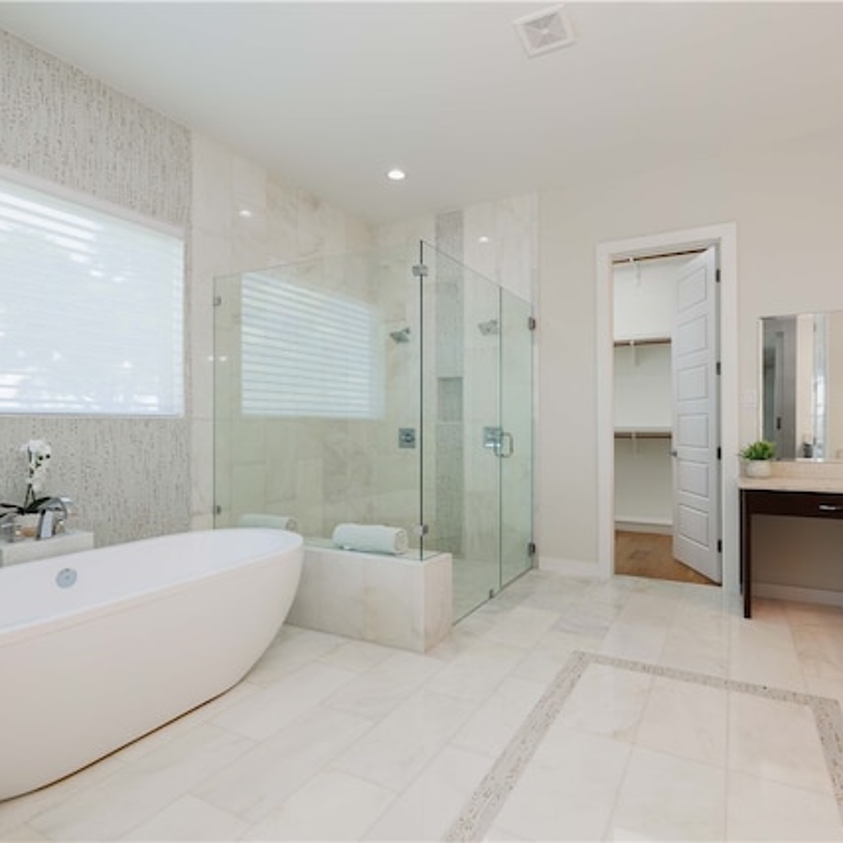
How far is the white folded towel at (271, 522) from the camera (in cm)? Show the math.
Edge pixels: (238, 520), (297, 524)
Actual size ≈ 34.2 cm
Size in the image = sqrt((297 - 238)^2 + (524 - 520)^2) = 59 px
Focal length ≈ 530 px
Distance = focal length * actual size / size in the image = 530 * 34.2 / 59 = 307.2 cm
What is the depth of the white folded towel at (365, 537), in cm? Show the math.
Edge pixels: (331, 535), (408, 542)
Actual size ≈ 39.8 cm
Size in the image = sqrt((408 - 331)^2 + (542 - 535)^2) = 77 px
Distance = focal length * actual size / size in the image = 530 * 39.8 / 77 = 273.9 cm
